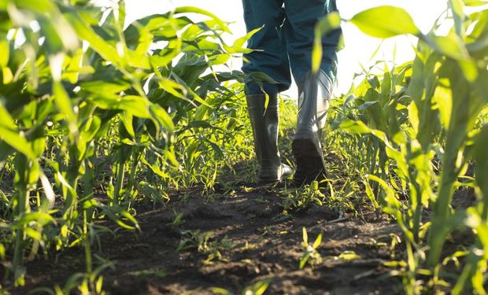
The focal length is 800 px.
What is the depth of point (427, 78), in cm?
174.7
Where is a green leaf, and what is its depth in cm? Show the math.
Location: (385, 22)
Edge pixels: (350, 20), (415, 24)
Apparent size = sqrt((415 - 350)^2 + (24 - 20)^2) = 65 px
Real size: about 12.0 cm
Depth = focal length * real size / apparent size = 800 * 12.0 / 65 = 147.7 cm
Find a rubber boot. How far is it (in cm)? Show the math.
Location: (311, 127)
Edge pixels: (306, 183), (319, 71)
Apparent size = sqrt((319 - 306)^2 + (183 - 71)^2) = 113 px
Real size: about 37.6 cm
Depth = focal length * real size / apparent size = 800 * 37.6 / 113 = 266.2 cm
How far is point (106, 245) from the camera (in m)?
1.932
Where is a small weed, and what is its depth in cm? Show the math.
Location: (310, 250)
Edge pixels: (306, 229), (310, 265)
Apparent size = sqrt((310 - 306)^2 + (265 - 229)^2) = 36 px
Real size: about 7.9 cm
Depth = focal length * real size / apparent size = 800 * 7.9 / 36 = 175.6 cm
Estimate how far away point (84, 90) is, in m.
1.722
